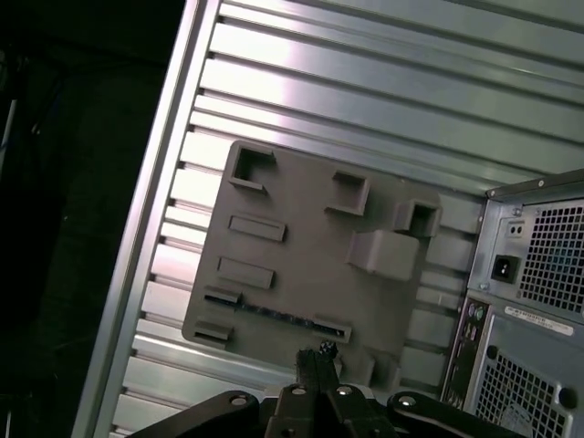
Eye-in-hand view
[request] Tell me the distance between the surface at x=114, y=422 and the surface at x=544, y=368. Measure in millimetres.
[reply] It's about 386 millimetres.
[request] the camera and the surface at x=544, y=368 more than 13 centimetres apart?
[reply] yes
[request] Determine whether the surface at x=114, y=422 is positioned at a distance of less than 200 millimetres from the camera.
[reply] no
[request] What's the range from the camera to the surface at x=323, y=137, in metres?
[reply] It's about 0.372 metres away.
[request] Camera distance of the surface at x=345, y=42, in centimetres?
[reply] Somewhere near 37.4 centimetres.
